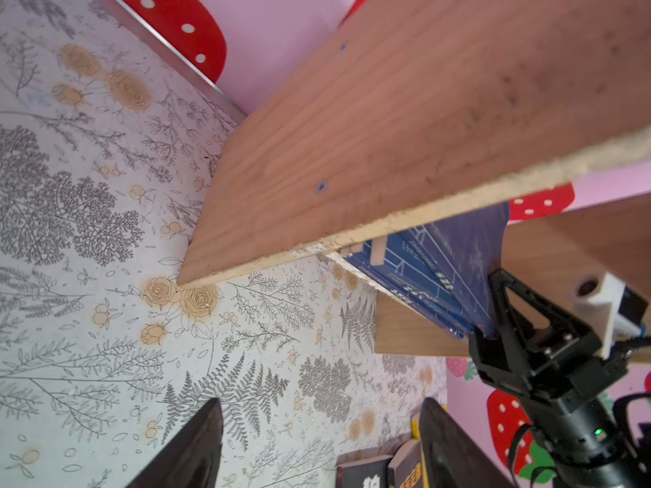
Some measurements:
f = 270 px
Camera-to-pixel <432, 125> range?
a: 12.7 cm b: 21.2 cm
a
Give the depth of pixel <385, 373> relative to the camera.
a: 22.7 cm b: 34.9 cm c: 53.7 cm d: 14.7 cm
c
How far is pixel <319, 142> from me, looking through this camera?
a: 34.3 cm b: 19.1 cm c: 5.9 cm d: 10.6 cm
b
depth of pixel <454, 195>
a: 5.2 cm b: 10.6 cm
b
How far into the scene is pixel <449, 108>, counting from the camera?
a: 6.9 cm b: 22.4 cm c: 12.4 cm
c
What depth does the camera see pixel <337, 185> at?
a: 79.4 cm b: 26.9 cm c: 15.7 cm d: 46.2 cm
c
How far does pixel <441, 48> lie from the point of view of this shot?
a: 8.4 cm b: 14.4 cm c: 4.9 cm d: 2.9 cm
b
